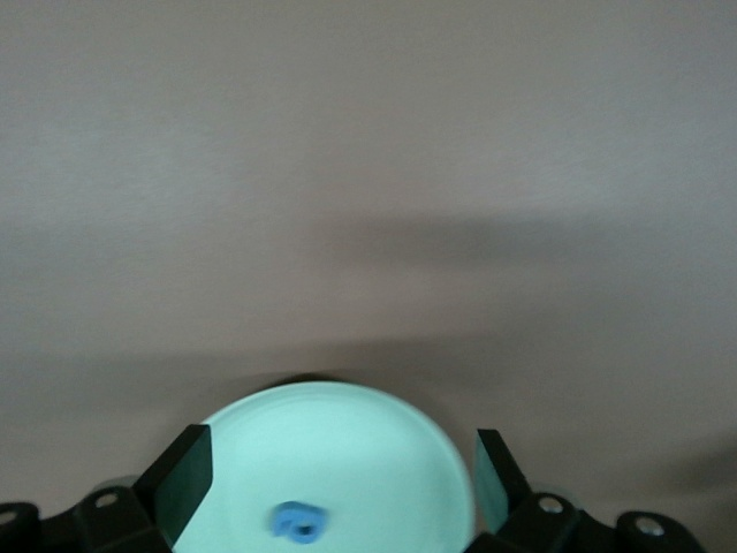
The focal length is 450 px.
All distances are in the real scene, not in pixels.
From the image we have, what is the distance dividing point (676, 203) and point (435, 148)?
17.0 centimetres

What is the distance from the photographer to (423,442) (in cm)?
29.0

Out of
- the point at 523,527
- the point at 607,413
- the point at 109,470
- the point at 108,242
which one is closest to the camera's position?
the point at 523,527

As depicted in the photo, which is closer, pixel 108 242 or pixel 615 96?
pixel 108 242

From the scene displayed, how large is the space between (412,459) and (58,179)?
0.905ft

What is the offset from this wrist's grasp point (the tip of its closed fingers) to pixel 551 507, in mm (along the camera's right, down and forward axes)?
(52, -10, -62)

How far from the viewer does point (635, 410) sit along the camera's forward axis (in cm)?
32.0

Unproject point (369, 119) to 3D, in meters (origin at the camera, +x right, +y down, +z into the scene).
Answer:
(-0.002, -0.097, 0.266)

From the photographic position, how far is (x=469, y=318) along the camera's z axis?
293 mm

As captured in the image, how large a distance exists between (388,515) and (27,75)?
1.126ft

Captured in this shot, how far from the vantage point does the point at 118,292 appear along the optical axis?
0.265 m

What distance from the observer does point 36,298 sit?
26.0 centimetres

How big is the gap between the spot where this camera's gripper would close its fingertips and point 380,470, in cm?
14.9

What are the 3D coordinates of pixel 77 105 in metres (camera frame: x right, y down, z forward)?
(-0.164, -0.098, 0.247)

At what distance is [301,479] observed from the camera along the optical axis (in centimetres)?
29.3

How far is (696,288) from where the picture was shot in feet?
1.018

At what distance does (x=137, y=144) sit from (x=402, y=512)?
0.942ft

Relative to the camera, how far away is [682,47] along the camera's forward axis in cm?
28.2

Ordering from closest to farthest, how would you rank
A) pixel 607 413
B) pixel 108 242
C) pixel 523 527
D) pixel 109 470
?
1. pixel 523 527
2. pixel 108 242
3. pixel 109 470
4. pixel 607 413

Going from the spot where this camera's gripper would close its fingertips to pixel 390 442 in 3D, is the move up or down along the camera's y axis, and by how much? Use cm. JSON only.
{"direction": "down", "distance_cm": 4.5}

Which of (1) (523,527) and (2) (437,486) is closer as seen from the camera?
(1) (523,527)

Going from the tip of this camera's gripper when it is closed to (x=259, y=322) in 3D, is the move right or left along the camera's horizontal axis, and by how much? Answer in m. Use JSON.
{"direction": "left", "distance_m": 0.060}

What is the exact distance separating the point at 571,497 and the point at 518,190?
22.6 cm

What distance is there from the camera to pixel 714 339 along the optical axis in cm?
31.9

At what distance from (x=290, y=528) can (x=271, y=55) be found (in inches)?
11.47

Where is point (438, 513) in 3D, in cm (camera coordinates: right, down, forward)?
(4.5, 15.8, 30.2)

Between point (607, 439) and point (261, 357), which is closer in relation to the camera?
point (261, 357)
